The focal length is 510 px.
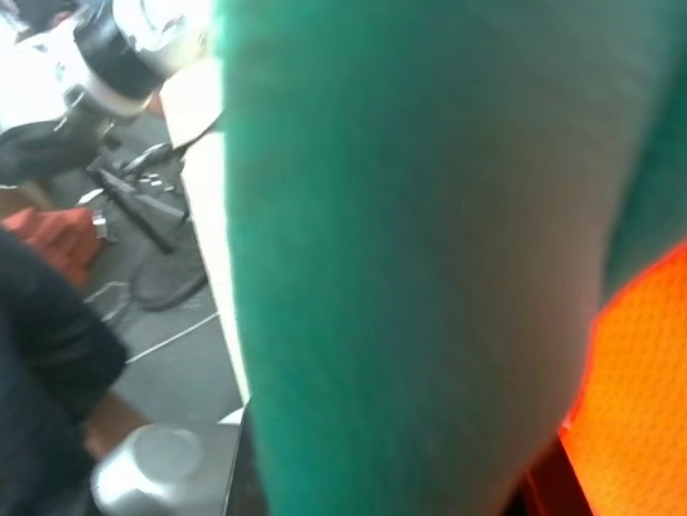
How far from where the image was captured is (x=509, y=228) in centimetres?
6.1

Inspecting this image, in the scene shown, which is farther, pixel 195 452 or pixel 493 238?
pixel 195 452

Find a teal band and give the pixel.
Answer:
(418, 247)

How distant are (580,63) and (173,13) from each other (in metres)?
0.270

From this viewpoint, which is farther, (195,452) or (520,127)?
(195,452)

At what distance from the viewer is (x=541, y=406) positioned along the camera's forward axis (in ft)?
0.216

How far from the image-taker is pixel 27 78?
0.304 m

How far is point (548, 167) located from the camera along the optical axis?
6.2cm

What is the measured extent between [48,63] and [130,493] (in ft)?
1.030

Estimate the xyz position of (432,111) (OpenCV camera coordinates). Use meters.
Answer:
(0.010, -0.017, 0.058)

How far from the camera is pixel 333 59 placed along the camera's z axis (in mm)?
57

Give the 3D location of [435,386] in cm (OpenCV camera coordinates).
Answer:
(1.1, 1.5, 6.0)

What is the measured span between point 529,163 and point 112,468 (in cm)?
44.6

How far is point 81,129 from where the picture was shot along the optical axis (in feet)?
1.033

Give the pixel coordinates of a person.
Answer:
(4, 339)

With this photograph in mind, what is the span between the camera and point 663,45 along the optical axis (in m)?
0.063

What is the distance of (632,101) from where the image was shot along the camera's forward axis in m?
0.064

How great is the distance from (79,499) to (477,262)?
46.4 centimetres

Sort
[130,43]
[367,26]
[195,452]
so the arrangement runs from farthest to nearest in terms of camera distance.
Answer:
[195,452]
[130,43]
[367,26]
